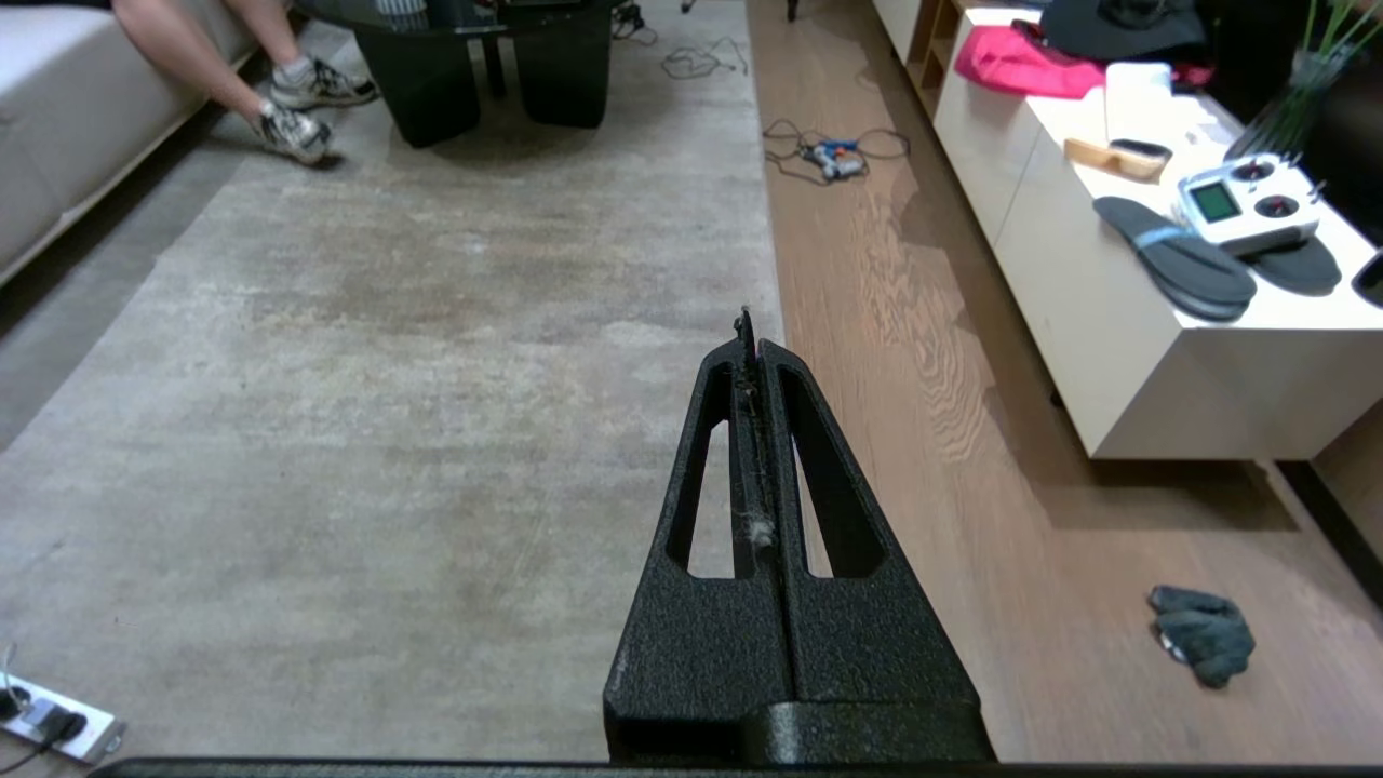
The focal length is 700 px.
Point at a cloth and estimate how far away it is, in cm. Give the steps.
Location: (1204, 632)
Endpoints: (1174, 658), (1226, 599)
Span in the image = sqrt((1226 - 1174)^2 + (658 - 599)^2) = 79 px
Physical span ≈ 11.5 cm
Depth = focal length * physical span / span in the image = 700 * 11.5 / 79 = 101.9 cm
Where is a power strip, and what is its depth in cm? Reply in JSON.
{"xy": [50, 721], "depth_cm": 91.4}
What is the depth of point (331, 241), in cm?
166.1
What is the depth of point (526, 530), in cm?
115.4
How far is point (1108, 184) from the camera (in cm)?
115.2
